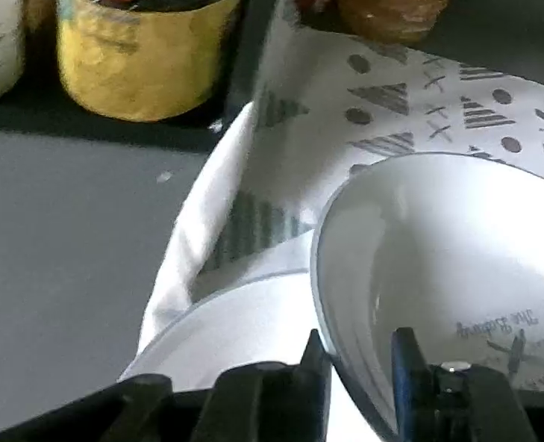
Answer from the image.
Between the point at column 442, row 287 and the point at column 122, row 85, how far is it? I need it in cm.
18.5 centimetres
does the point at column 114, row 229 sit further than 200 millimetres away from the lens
yes
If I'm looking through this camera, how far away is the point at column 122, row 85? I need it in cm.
27.4 centimetres
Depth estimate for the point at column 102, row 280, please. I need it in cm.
28.0 centimetres
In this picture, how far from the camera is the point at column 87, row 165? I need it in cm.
30.9 centimetres
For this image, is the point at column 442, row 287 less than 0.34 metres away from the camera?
yes
